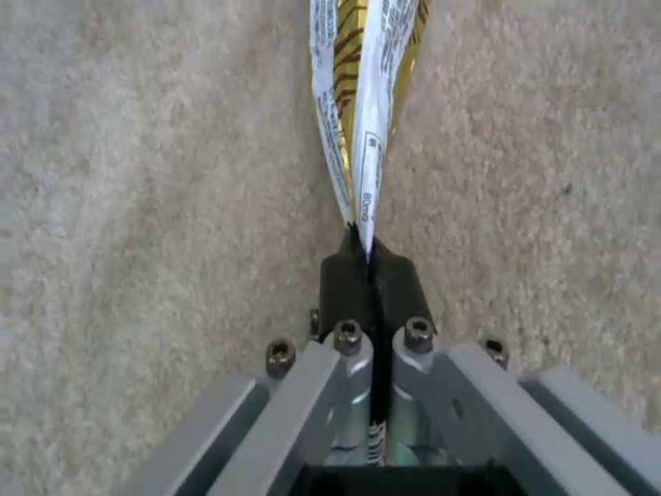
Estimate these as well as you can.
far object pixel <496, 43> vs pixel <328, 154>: pixel <496, 43>
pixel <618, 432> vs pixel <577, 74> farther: pixel <577, 74>
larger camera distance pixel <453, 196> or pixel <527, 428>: pixel <453, 196>
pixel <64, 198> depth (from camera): 152 mm
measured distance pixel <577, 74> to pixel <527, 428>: 160 mm
